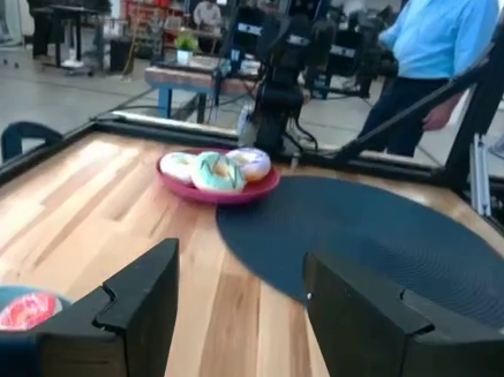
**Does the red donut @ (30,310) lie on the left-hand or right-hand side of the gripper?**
left

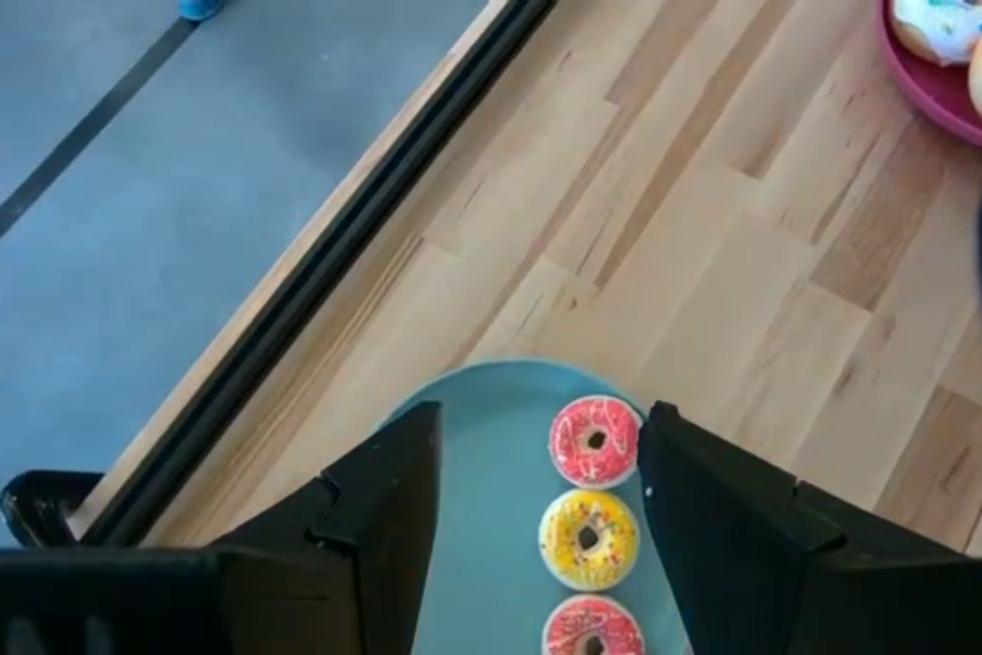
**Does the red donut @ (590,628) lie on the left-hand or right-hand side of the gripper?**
right

